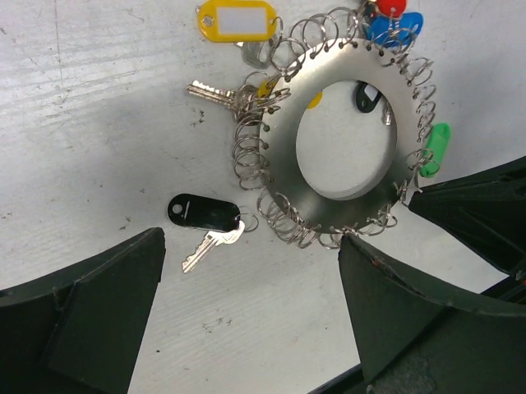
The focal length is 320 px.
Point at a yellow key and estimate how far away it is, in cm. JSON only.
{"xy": [227, 20], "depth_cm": 19.1}
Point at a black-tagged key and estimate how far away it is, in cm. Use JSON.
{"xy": [192, 211], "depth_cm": 21.0}
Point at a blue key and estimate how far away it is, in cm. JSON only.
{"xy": [412, 20], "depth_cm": 22.7}
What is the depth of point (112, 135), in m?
0.18
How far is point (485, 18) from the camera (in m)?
0.27
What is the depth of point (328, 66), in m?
0.22
